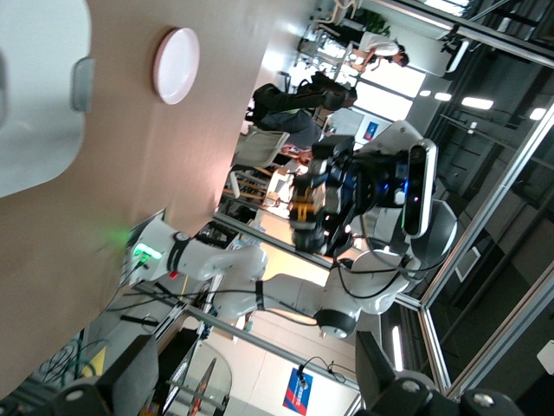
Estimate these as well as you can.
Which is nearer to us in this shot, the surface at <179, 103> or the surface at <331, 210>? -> The surface at <331, 210>
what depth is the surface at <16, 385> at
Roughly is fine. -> Around 749 mm
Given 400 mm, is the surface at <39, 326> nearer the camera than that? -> No
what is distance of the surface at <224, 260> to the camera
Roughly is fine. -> Around 1004 mm
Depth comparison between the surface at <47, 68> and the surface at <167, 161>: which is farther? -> The surface at <167, 161>
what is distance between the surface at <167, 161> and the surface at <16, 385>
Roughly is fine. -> Around 650 mm
